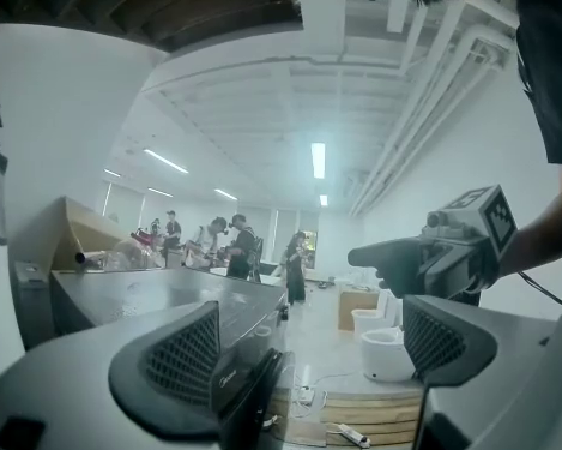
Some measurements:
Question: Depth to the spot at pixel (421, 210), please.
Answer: 175.3 cm

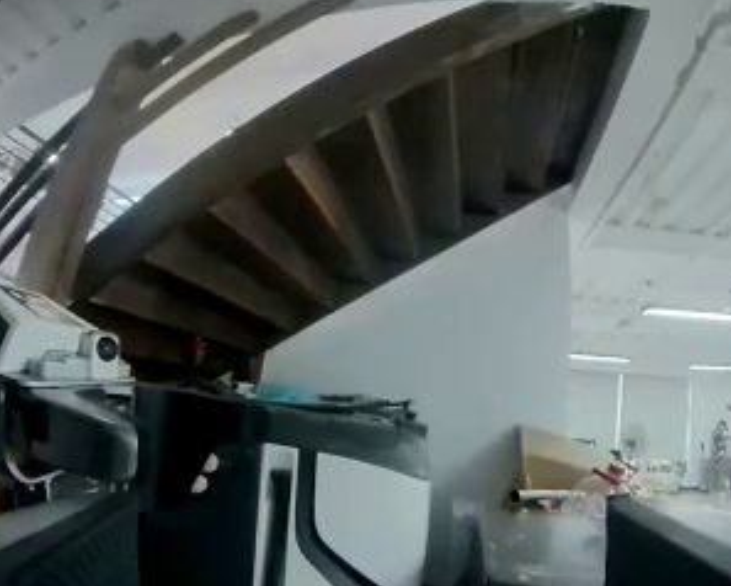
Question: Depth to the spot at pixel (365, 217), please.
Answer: 168.7 cm

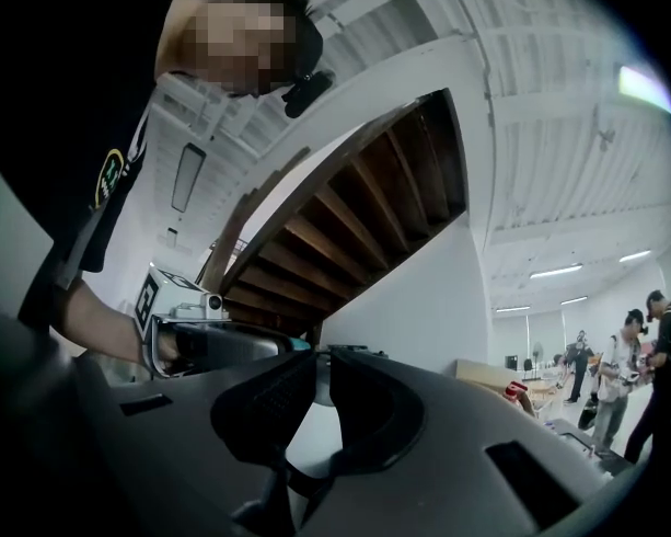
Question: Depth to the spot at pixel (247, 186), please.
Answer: 141.0 cm

